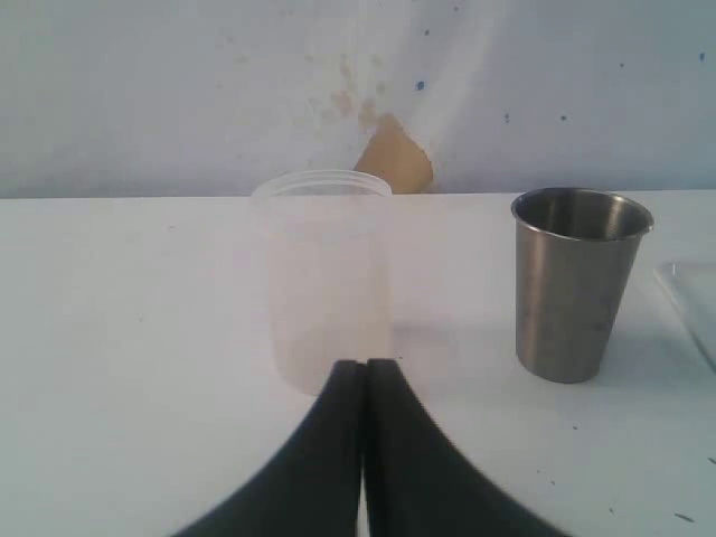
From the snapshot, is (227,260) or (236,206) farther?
(236,206)

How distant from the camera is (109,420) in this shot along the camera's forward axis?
38.7 cm

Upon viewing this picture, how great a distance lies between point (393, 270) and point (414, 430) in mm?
478

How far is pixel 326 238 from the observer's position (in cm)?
32.5

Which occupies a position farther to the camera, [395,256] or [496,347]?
[395,256]

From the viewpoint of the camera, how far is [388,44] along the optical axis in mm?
670

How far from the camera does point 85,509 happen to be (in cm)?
32.3

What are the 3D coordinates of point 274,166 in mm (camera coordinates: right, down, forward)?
(-110, -105, 746)

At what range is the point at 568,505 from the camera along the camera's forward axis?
316mm

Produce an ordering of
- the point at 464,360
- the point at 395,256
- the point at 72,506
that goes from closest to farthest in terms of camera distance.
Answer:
the point at 72,506 → the point at 464,360 → the point at 395,256

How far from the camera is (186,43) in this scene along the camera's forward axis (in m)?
0.674

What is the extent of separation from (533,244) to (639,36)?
448mm

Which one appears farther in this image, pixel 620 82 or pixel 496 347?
pixel 620 82

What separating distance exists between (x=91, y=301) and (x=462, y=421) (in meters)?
0.361

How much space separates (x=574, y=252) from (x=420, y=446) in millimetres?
292

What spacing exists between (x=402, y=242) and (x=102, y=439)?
0.358m

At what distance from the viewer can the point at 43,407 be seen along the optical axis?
0.399 meters

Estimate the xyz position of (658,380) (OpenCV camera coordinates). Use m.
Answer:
(0.219, 0.099, 0.403)

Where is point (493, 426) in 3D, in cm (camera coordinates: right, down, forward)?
(9.2, 12.2, 36.9)

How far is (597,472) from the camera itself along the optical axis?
0.334 meters

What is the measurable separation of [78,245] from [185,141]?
0.193 metres

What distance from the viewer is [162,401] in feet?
1.320

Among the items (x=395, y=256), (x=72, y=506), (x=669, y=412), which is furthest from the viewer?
(x=395, y=256)
